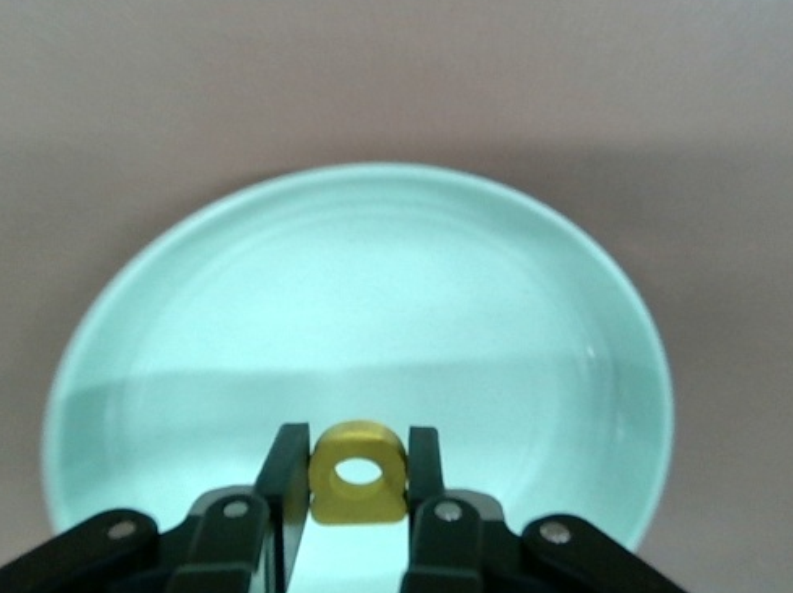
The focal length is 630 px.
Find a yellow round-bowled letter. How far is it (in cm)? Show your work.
Position in the image: (359, 493)
Edges: (356, 420), (359, 524)
Span in the image = sqrt((359 - 356)^2 + (524 - 420)^2) = 104 px
Physical span: about 2.5 cm
Depth = focal length * physical span / span in the image = 630 * 2.5 / 104 = 15.1 cm
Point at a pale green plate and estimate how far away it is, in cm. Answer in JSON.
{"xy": [368, 285], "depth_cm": 20.6}
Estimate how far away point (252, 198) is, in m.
0.177
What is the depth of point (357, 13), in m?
0.189
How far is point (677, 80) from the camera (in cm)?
20.6
